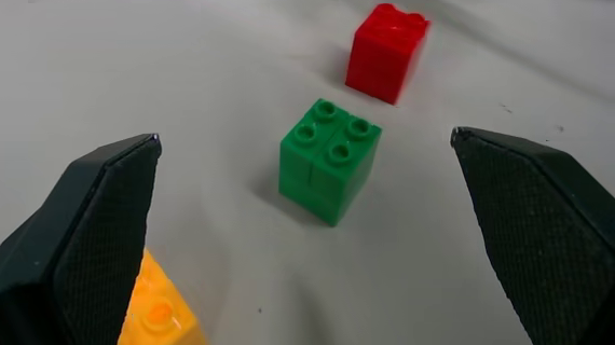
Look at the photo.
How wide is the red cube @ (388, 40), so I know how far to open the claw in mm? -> 32
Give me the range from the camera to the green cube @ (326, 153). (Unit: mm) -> 166
